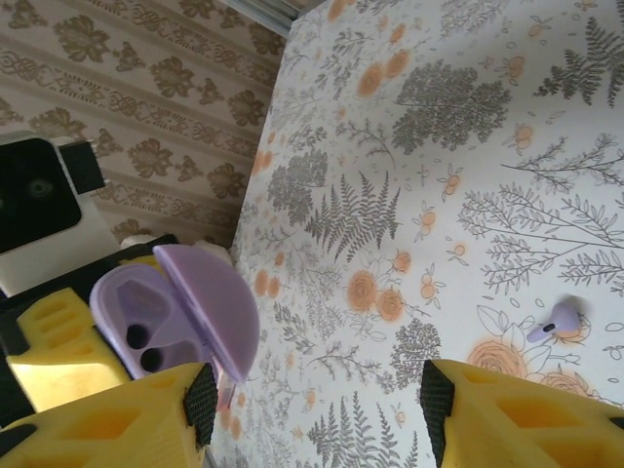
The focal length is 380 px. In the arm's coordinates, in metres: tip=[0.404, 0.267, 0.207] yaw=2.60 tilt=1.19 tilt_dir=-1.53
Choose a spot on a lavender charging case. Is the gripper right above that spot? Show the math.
Lavender charging case: at (196, 314)
Spot straight below the gripper: (620, 392)
Error right in the picture ~ -0.027 m
Error up in the picture ~ 0.018 m
Picture right, in the arm's axes = (cos(yaw), sin(yaw)) = (cos(2.60), sin(2.60)) = (-0.857, 0.516)
Picture up, in the arm's axes = (-sin(yaw), cos(yaw)) = (-0.516, -0.857)
Move = error right * picture right + error up * picture up = -0.027 * (-0.857, 0.516) + 0.018 * (-0.516, -0.857) = (0.014, -0.029) m
New position = tip + move = (0.404, 0.267) + (0.014, -0.029) = (0.418, 0.238) m
Length of the move = sqrt(0.014**2 + (-0.029)**2) = 0.032 m
Lined up (within 0.02 m)? 0.032 >= 0.02, so no
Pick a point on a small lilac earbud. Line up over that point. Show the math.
Small lilac earbud: at (564, 319)
Spot straight below the gripper: (620, 392)
Error right in the picture ~ -0.011 m
Error up in the picture ~ 0.038 m
Picture right, in the arm's axes = (cos(yaw), sin(yaw)) = (cos(2.60), sin(2.60)) = (-0.857, 0.516)
Picture up, in the arm's axes = (-sin(yaw), cos(yaw)) = (-0.516, -0.857)
Move = error right * picture right + error up * picture up = -0.011 * (-0.857, 0.516) + 0.038 * (-0.516, -0.857) = (-0.010, -0.038) m
New position = tip + move = (0.404, 0.267) + (-0.010, -0.038) = (0.394, 0.229) m
Length of the move = sqrt((-0.010)**2 + (-0.038)**2) = 0.039 m
Lined up to begin with (within 0.02 m)? 0.039 >= 0.02, so no
